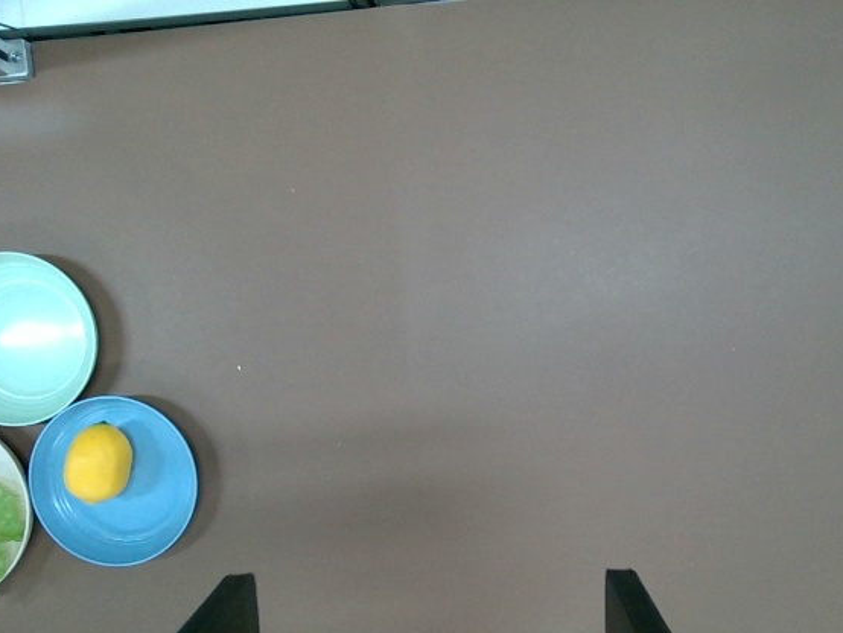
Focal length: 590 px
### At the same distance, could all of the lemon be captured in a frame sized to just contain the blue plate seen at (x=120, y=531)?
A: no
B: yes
B

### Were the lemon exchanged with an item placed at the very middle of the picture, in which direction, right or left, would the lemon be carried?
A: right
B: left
A

